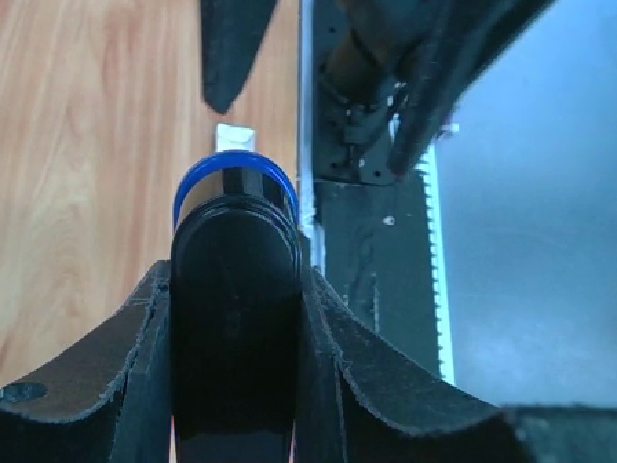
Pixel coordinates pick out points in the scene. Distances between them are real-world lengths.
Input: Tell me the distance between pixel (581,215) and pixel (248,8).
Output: Approximately 52.5 centimeters
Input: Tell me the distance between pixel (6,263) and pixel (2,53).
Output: Approximately 16.9 centimeters
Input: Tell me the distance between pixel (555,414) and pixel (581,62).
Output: Approximately 72.9 centimeters
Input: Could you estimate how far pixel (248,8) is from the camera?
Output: Approximately 15.2 centimeters
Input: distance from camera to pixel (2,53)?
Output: Approximately 42.9 centimeters
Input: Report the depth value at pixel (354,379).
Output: Approximately 8.3 centimeters
